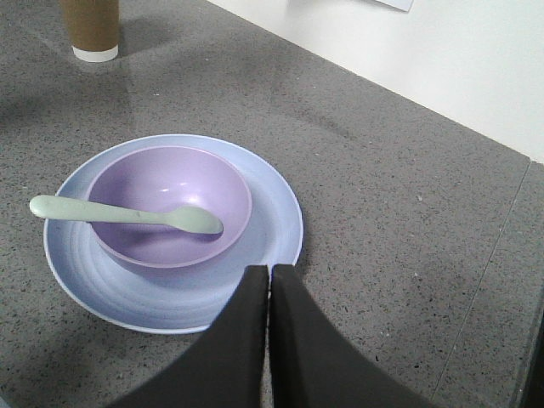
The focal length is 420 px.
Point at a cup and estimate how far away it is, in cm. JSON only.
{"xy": [91, 20], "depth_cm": 51.8}
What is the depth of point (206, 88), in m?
0.56
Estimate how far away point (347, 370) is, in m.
0.07
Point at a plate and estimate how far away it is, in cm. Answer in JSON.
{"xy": [167, 303], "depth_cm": 33.5}
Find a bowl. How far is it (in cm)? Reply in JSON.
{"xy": [159, 178], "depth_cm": 40.5}
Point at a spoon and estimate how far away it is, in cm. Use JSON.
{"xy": [189, 218], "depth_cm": 36.8}
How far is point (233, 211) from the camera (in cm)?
38.5
